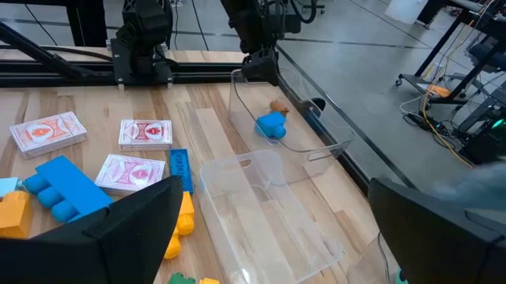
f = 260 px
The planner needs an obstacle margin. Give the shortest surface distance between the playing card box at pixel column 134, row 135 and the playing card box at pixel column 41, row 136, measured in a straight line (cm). 5.3 centimetres
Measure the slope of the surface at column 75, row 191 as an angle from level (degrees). 1°
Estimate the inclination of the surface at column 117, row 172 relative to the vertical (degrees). 89°
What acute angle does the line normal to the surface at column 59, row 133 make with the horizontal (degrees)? 87°
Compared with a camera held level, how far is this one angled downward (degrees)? 42°
